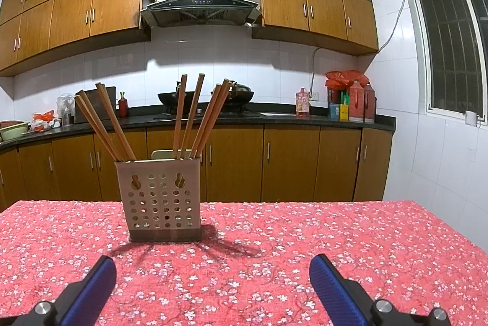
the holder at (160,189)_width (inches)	5
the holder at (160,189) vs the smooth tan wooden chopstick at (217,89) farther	holder
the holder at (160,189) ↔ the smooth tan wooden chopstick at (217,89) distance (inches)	7
